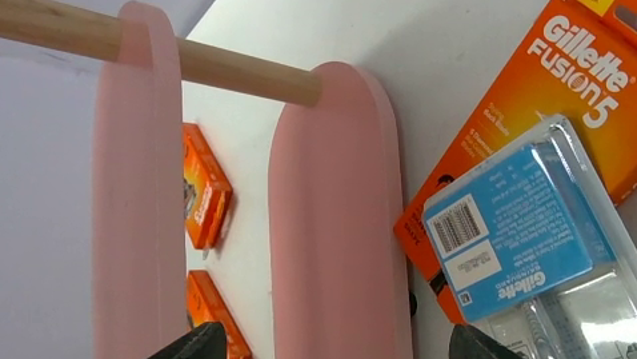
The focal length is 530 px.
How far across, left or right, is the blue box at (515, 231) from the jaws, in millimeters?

Probably 93 mm to the right.

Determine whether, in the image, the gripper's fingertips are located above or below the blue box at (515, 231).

The gripper's fingertips appear below the blue box at (515, 231) in the image.

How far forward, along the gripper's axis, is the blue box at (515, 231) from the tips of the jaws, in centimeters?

I'd say 10.0 cm.

